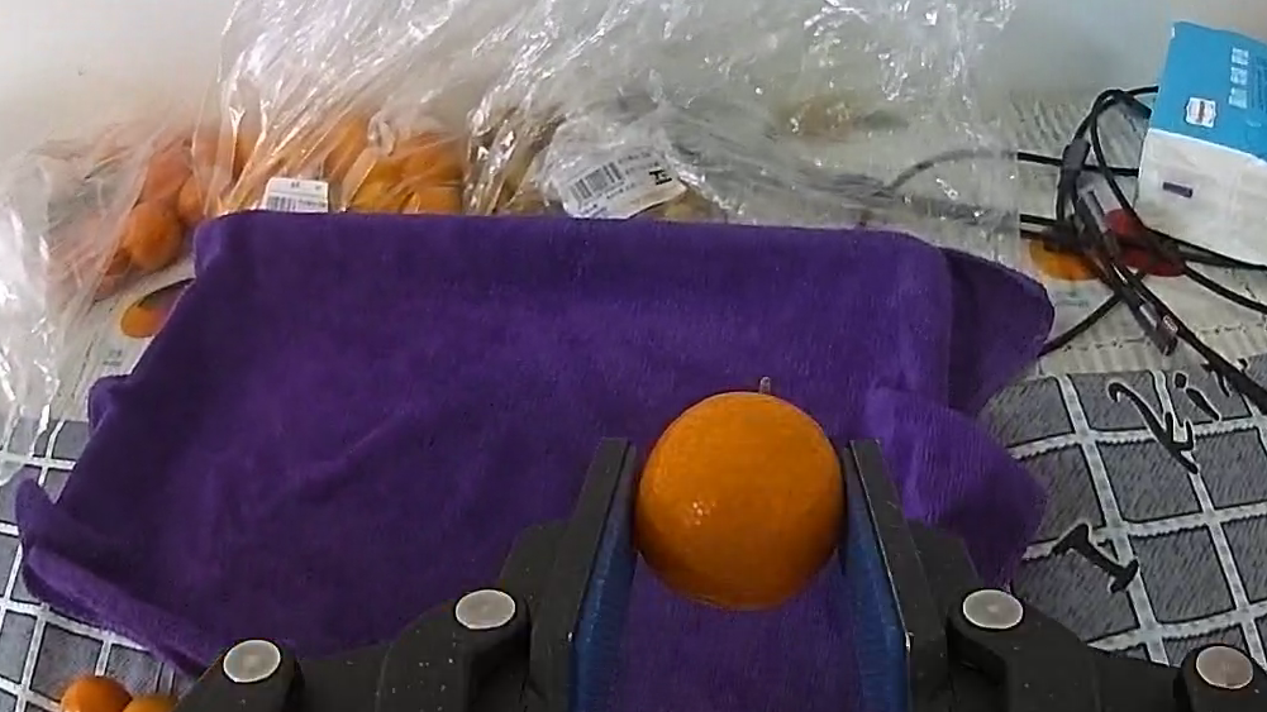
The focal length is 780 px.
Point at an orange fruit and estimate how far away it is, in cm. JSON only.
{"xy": [739, 484], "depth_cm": 10.2}
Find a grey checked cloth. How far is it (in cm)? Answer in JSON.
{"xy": [1204, 530], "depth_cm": 22.4}
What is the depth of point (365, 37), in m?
0.37
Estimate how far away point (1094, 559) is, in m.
0.22
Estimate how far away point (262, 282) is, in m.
0.33
